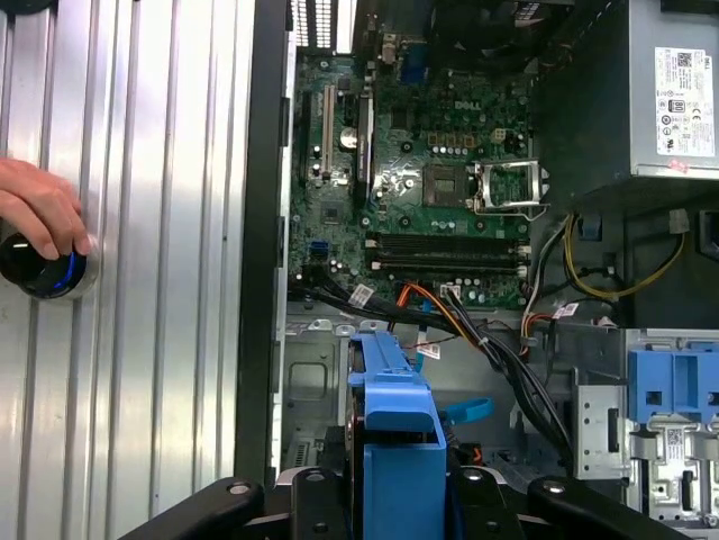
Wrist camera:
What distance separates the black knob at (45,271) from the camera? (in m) 0.38 metres
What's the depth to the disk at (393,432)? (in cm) 12 centimetres
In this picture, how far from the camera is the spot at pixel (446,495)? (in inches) 5 inches
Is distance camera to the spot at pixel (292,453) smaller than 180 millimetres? nope
